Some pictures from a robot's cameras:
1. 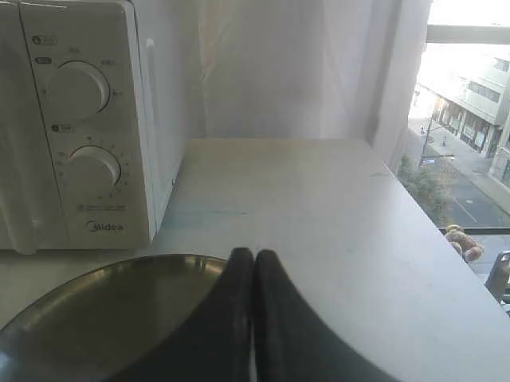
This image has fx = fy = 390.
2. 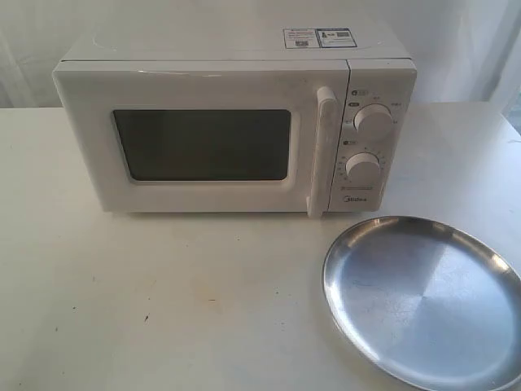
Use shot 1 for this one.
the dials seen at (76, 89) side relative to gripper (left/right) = left
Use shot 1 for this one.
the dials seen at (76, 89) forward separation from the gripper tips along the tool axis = 0.233 m
